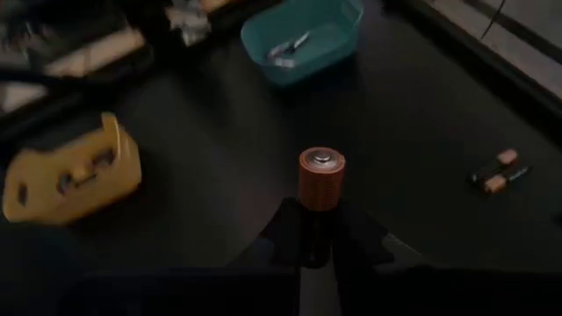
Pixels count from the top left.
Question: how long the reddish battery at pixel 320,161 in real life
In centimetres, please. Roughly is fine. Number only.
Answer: 2

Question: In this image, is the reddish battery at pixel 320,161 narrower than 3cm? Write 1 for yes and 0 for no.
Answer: 1

